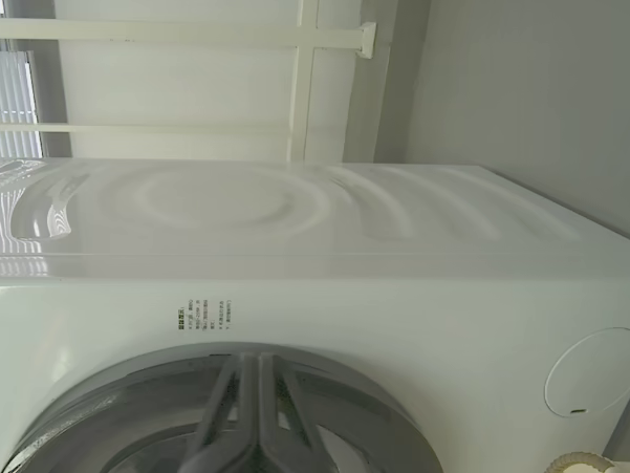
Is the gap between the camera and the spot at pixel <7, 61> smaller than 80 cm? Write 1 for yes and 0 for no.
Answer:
0
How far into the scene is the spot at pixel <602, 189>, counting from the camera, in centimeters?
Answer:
65.5 cm
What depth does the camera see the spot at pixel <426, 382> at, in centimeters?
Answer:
49.5 cm
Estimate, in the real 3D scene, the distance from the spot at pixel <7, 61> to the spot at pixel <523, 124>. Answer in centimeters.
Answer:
97.5 cm
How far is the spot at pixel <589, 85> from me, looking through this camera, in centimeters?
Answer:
69.3 cm
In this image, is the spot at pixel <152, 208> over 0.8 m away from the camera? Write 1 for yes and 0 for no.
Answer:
0
